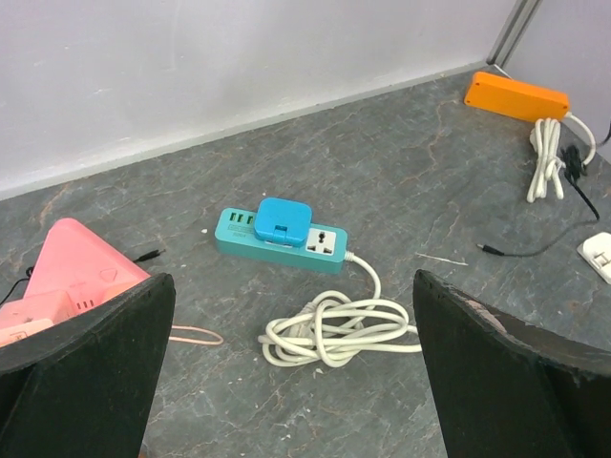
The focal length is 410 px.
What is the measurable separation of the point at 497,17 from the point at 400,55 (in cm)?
21.2

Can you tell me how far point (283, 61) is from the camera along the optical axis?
606 mm

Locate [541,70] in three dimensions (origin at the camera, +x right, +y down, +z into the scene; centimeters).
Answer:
(43.6, -29.4, 76.6)

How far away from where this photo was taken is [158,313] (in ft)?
0.43

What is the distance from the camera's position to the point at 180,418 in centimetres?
40.7

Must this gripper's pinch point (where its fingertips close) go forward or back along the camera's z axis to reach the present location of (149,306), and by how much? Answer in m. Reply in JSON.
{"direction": "back", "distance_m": 0.027}

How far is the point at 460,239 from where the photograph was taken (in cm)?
56.1

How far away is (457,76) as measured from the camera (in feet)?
2.52

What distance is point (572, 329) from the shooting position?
50.2 cm

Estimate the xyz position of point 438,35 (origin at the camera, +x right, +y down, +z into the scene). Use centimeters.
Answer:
(23.1, -33.5, 71.7)

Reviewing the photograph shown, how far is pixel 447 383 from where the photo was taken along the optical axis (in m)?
0.12

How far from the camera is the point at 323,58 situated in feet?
2.09

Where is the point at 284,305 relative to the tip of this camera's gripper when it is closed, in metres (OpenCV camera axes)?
(-0.021, 0.071, 0.334)

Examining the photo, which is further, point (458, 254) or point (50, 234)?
point (458, 254)

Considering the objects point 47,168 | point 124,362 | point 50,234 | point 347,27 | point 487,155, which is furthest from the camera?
point 487,155

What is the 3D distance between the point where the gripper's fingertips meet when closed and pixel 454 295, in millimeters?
57

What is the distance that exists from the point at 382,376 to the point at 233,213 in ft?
0.85

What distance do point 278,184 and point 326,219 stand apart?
0.09m

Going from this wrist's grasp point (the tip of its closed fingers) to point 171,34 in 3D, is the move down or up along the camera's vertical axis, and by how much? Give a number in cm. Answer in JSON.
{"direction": "up", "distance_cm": 25.7}

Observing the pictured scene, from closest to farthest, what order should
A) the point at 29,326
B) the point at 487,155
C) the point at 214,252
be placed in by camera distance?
the point at 29,326 → the point at 214,252 → the point at 487,155

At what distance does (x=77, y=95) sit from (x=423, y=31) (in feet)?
1.78

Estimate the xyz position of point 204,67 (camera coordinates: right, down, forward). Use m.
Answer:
(-0.136, -0.219, 0.554)

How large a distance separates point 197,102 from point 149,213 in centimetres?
17.7

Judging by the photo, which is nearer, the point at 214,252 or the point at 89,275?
the point at 89,275

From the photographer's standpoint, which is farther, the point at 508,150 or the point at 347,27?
the point at 508,150

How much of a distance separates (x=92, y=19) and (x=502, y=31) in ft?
2.33

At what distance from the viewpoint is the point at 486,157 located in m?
0.65
